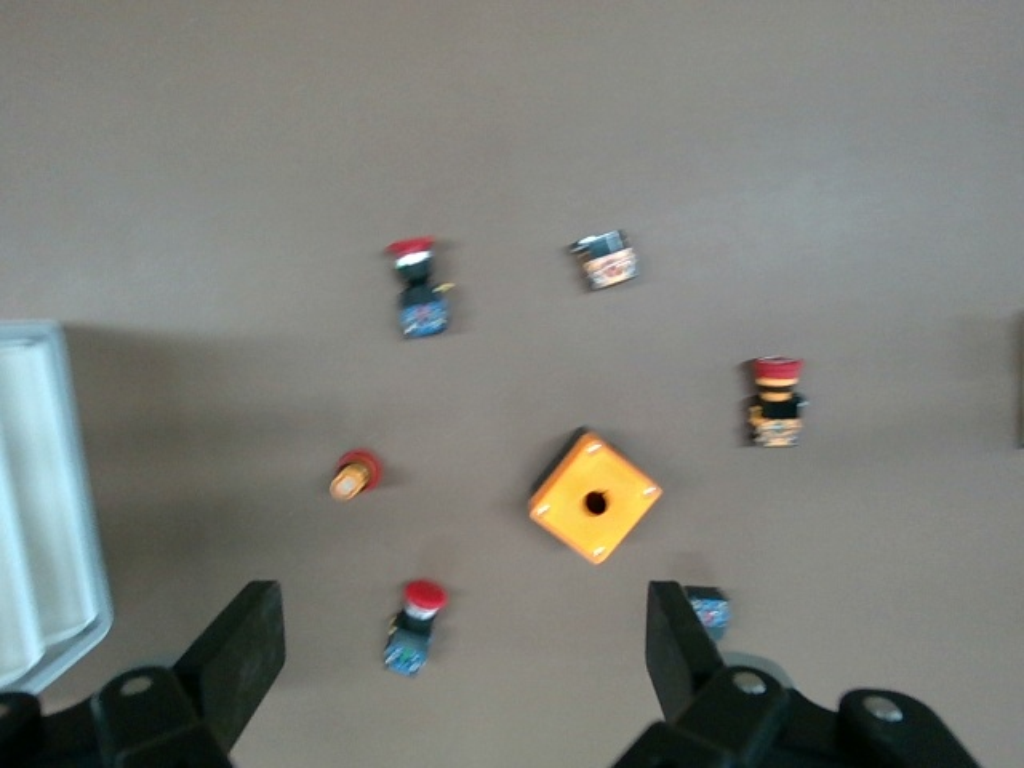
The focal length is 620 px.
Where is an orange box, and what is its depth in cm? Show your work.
Pixel: (592, 496)
Opposite edges: (556, 537), (623, 457)
Apparent span = sqrt((623 - 556)^2 + (537 - 457)^2) = 104 px
Actual span: about 8.4 cm
Depth = focal length * actual span / apparent span = 620 * 8.4 / 104 = 50.1 cm
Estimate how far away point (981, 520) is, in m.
0.568
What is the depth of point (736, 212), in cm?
52.2
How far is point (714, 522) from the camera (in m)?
0.564
